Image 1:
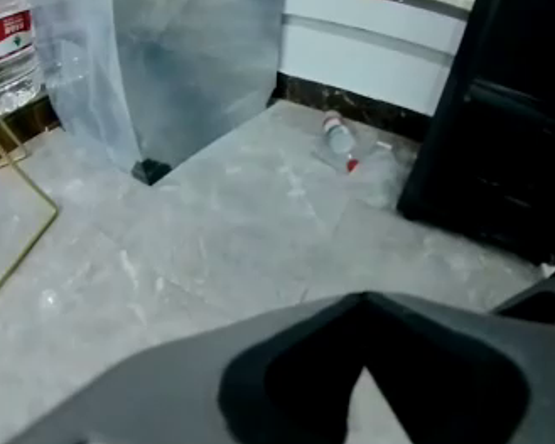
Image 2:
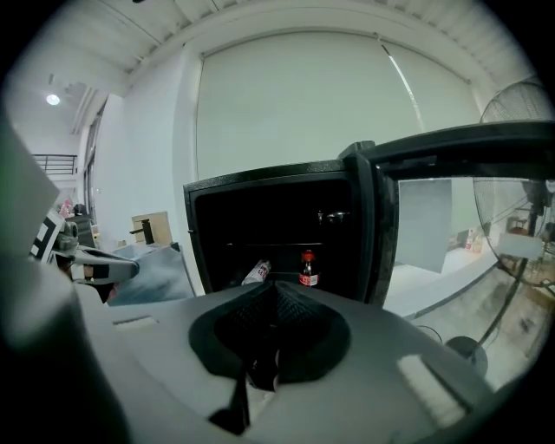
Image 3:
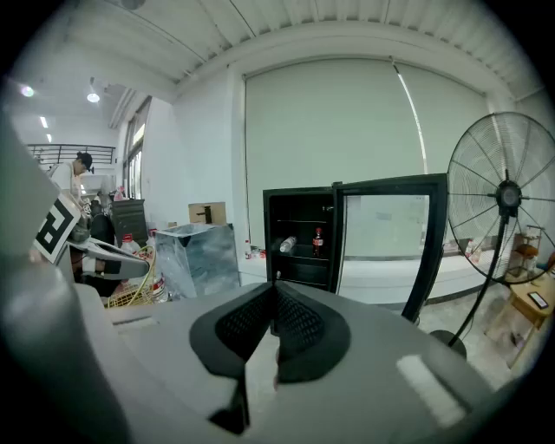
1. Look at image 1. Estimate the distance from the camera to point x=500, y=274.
The distance from the camera to point x=500, y=274 is 392 millimeters.
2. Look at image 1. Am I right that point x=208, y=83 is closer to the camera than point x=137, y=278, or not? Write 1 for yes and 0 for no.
0
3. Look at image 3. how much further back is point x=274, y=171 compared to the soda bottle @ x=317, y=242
Along the viewing axis, point x=274, y=171 lies beyond the soda bottle @ x=317, y=242 by 534 millimeters.
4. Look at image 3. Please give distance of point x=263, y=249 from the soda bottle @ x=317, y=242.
The distance from point x=263, y=249 to the soda bottle @ x=317, y=242 is 838 millimeters.
